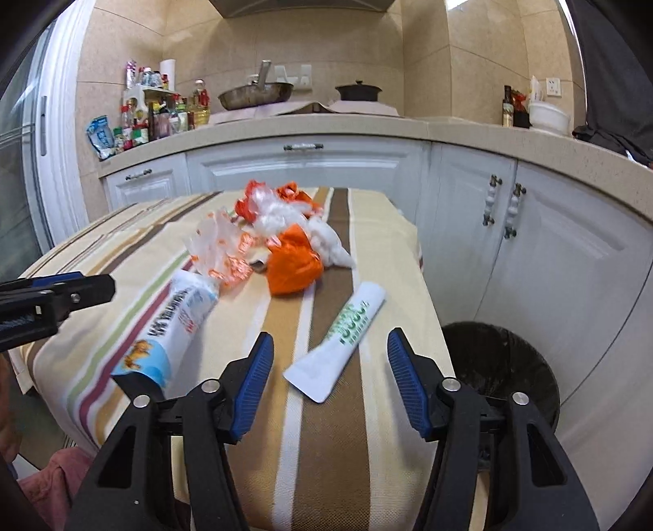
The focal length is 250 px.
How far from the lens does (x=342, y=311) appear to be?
15.5cm

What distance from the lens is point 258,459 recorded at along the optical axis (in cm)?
8.4

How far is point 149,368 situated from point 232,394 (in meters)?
0.040

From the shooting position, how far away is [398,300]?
0.594 feet

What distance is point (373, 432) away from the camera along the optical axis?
0.318ft

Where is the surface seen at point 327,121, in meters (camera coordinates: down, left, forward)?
(-0.454, 0.006, 0.641)

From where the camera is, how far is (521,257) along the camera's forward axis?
400 millimetres

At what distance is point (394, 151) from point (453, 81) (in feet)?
1.348

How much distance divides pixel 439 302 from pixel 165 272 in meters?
0.796

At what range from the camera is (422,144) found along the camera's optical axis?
707 mm

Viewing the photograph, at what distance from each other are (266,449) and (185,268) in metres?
0.201

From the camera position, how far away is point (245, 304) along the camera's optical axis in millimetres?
178

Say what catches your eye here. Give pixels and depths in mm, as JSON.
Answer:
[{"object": "dark bag", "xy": [502, 367], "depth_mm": 375}]

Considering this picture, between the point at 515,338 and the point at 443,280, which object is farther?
the point at 443,280

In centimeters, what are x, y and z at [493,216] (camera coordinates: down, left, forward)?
(-13.3, -37.4, 47.3)

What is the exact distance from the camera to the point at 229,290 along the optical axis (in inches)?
7.57

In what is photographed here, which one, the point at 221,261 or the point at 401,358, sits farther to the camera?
the point at 221,261

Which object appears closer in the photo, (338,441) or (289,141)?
(338,441)
